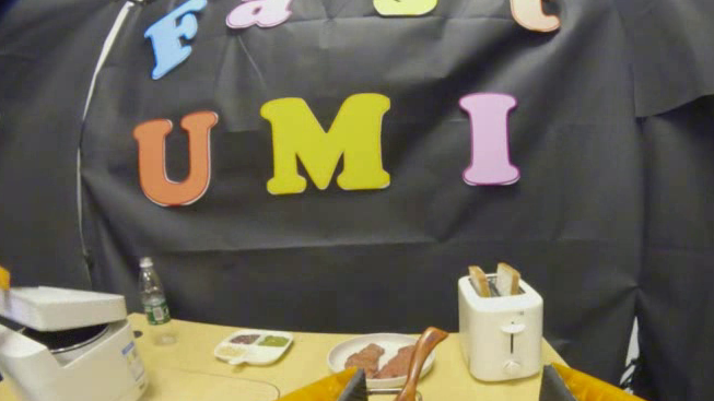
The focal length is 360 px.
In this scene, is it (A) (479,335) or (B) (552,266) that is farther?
(B) (552,266)

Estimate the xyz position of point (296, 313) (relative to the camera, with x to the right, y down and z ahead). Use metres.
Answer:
(-0.192, 0.368, 0.989)

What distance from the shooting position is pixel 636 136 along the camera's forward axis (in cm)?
81.0

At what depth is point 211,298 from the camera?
998 mm

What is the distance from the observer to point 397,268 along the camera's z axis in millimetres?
976

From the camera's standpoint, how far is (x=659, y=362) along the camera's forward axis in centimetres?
61.5

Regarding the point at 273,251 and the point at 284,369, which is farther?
the point at 273,251

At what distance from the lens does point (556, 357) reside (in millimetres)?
521

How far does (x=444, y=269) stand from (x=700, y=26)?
3.576ft

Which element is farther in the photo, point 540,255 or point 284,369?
point 540,255

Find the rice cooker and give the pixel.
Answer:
(68, 361)

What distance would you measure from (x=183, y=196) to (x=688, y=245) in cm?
144.4

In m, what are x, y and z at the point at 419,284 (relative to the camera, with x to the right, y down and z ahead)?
(0.173, 0.273, 0.969)

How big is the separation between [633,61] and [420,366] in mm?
1160

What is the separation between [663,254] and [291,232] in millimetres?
1069

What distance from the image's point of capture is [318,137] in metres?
0.978

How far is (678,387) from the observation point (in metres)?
0.507

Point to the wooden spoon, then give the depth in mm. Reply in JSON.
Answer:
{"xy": [412, 381], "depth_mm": 359}

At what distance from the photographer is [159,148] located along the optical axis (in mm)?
999
